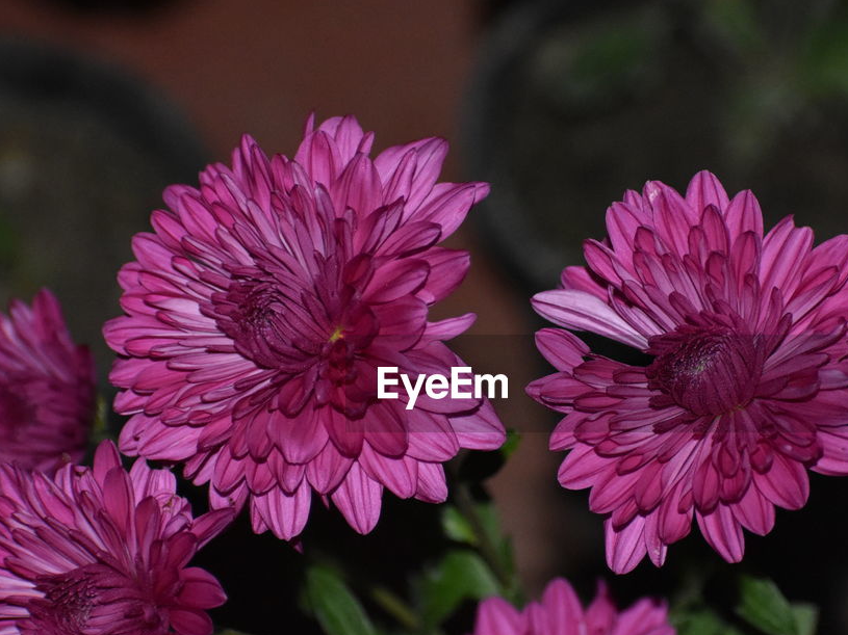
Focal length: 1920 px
Q: Width of the magenta flower at pixel (298, 329) please.
A: 7.8 cm.
Q: What's the z-distance of the magenta flower at pixel (298, 329) from the camera?
A: 37.3 cm.
Q: How far away from the viewer does the dark pink flower center at pixel (297, 327) sit?
A: 37.3 cm.
Q: How long would the dark pink flower center at pixel (297, 327) be if I held it up to a ruler?
A: 3.2 cm.
